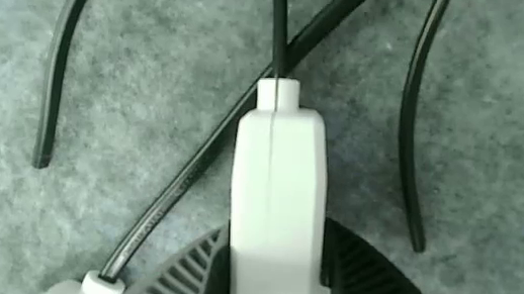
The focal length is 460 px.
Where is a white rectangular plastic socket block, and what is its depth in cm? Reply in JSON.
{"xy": [276, 196], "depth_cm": 10.2}
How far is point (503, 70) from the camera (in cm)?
11.5
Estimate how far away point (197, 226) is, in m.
0.133
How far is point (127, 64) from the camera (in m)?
0.126
